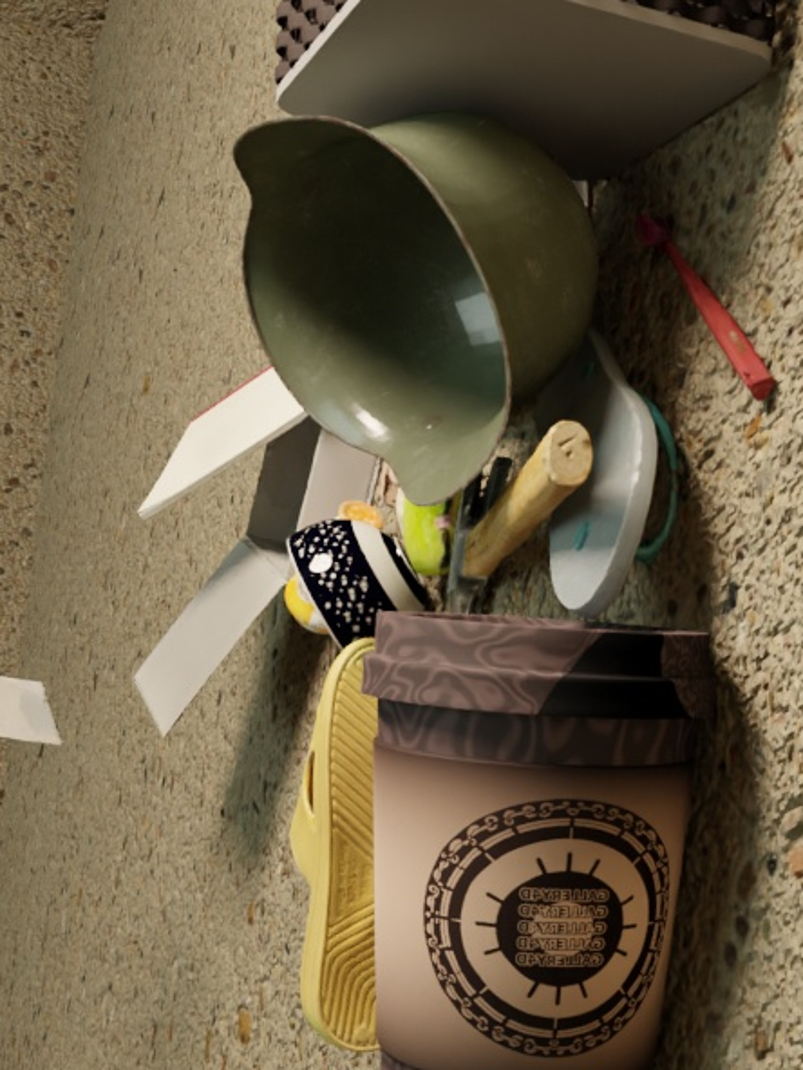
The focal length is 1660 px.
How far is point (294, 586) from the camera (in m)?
1.26
